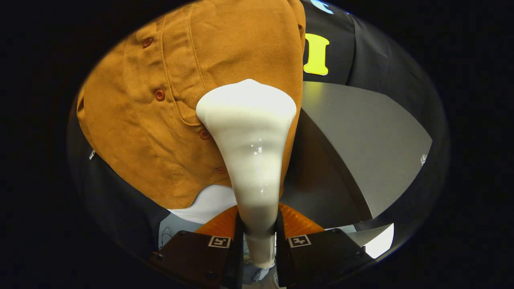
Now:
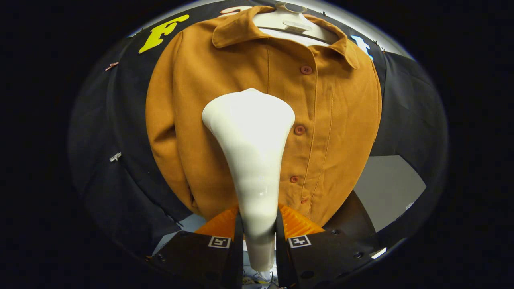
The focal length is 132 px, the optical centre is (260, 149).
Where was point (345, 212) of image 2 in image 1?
[301, 156]
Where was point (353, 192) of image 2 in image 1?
[301, 113]
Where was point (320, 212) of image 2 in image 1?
hidden
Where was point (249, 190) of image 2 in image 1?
moved
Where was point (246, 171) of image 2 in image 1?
moved
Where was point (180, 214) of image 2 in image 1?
hidden
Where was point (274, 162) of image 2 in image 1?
moved
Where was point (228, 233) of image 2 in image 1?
on the gripper
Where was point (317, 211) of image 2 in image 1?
hidden
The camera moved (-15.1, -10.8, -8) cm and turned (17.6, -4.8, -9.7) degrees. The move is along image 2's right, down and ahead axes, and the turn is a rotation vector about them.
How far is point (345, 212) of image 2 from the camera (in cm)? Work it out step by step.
Match in image 1: (301, 156)
Lens distortion: too large to triangulate
Estimated depth ≈ 24.8 cm
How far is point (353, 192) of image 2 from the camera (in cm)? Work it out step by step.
Match in image 1: (301, 113)
Lens distortion: too large to triangulate
Estimated depth ≈ 23.9 cm
